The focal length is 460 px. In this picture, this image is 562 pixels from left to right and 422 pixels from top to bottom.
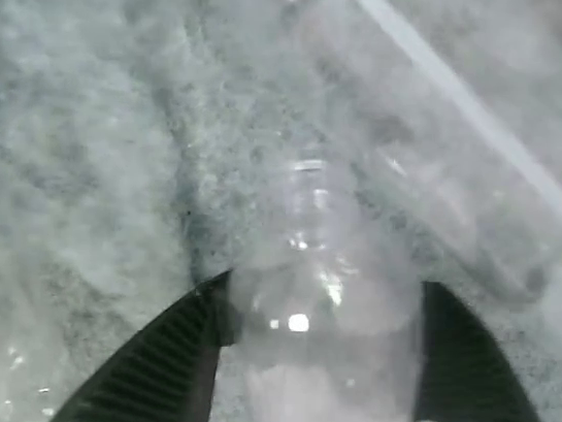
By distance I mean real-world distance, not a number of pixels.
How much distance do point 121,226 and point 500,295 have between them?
103 mm

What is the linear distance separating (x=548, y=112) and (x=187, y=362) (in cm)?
9.7

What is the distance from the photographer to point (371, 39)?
0.326 ft

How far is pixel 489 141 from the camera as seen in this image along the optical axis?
0.108m

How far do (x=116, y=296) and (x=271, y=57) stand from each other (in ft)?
0.256

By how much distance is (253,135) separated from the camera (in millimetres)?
109

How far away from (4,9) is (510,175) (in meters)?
0.119

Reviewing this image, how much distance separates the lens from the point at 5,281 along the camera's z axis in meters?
0.129

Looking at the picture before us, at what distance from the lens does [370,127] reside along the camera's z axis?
10.8 cm

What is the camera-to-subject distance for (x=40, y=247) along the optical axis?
0.124 meters

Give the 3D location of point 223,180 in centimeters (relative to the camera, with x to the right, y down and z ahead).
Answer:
(-1.4, -0.8, 11.4)

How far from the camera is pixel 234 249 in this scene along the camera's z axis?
123 mm

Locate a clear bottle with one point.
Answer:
(322, 380)

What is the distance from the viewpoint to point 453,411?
0.083 metres

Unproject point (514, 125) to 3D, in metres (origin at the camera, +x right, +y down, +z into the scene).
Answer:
(0.053, -0.020, 0.106)
